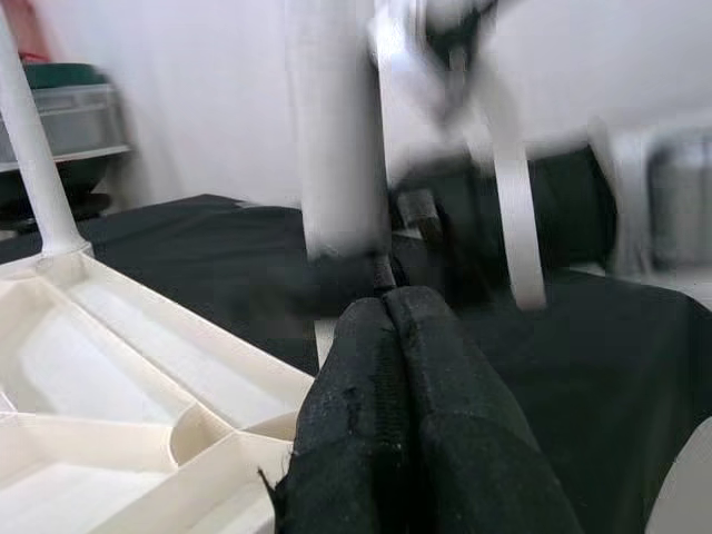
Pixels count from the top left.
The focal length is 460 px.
What's the z-distance of point 376,154 from the camera in inches? The depth is 6.8 inches.
So how far is point 376,154 from point 164,441 in inches? I'd say 6.9 inches.
Measure point 169,416 to point 415,313, straight line. (Unit: inches) The distance is about 8.6 inches.
point 603,188 vs point 169,416, which is further away Point 169,416 is further away.
Which is farther out, point 348,428 or point 164,441? It would be point 164,441.
Is point 131,448 farther from the camera than point 415,313, or is it the other way around? Probably point 131,448.
Between point 348,428 and point 131,448, how far is it in inches? 8.7 inches or so.
